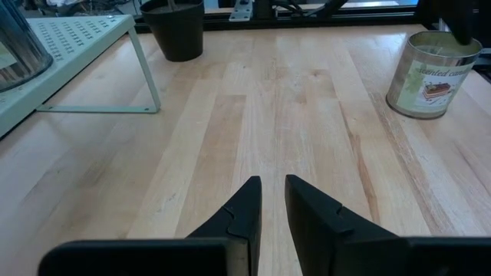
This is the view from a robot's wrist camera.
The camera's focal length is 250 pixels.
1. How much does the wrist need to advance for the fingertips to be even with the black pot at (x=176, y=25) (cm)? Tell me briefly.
40.0 cm more.
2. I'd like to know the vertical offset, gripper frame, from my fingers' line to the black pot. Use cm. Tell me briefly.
About 9.9 cm up.
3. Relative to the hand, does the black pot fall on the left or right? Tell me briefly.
Confirmed: left.
